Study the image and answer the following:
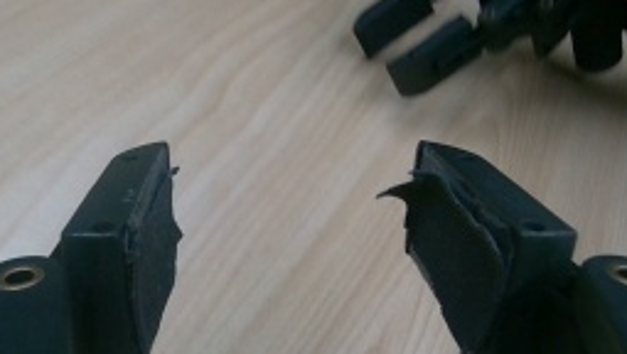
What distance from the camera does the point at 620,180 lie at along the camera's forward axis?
28.4 centimetres

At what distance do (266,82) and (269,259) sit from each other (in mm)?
105

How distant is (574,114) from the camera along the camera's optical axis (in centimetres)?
31.6

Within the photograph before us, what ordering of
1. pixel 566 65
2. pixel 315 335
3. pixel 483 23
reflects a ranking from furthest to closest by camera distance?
1. pixel 566 65
2. pixel 483 23
3. pixel 315 335

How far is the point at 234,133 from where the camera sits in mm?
231

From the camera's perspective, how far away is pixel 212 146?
0.223 meters

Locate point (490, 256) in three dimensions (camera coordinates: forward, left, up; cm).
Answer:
(8.5, -2.7, -1.2)

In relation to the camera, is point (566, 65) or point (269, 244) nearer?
point (269, 244)

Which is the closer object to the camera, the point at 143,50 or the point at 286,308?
the point at 286,308

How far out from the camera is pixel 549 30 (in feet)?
0.792

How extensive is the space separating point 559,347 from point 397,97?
214 millimetres

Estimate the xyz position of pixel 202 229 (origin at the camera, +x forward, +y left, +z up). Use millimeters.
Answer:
(191, 41, -19)

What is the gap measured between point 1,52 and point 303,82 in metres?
0.141

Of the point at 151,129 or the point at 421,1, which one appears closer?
the point at 151,129

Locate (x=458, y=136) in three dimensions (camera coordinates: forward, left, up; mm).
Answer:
(274, -71, 20)

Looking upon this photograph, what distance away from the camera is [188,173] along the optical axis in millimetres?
209

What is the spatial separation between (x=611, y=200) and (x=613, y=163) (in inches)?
1.23

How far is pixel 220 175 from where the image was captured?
0.212 meters

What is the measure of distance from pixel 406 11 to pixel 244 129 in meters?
0.110

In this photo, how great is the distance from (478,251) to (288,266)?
11.1cm

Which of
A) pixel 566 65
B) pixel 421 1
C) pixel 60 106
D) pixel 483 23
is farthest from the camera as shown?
pixel 566 65

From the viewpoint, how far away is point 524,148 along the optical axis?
0.924 feet

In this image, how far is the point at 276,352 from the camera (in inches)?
6.59
